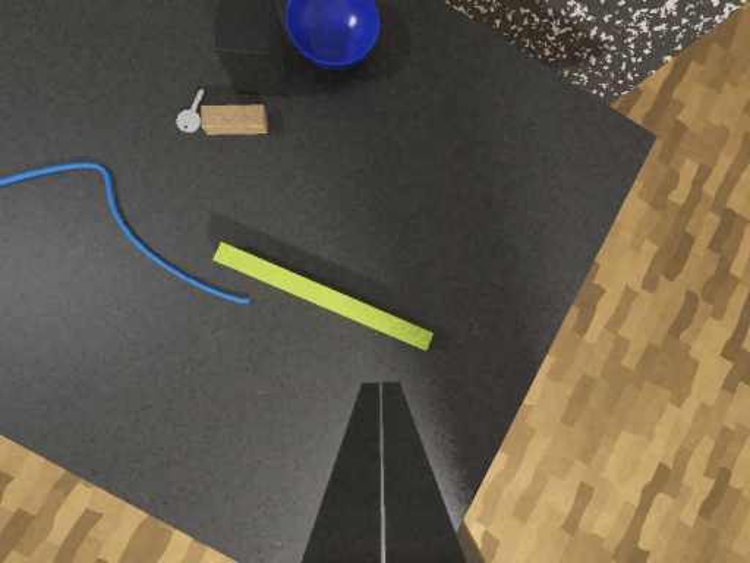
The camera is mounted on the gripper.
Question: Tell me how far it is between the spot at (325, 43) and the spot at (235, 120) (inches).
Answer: 6 inches.

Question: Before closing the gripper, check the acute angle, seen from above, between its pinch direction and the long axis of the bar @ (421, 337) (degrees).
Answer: 24 deg.

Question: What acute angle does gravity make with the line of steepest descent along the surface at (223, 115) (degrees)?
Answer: 90 deg.

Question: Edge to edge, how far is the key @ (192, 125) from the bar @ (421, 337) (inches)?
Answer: 6 inches.

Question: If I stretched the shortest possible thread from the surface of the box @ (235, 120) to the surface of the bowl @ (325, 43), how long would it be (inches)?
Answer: 3 inches.

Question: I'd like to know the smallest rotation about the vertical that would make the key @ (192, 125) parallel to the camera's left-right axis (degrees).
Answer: 79 deg.

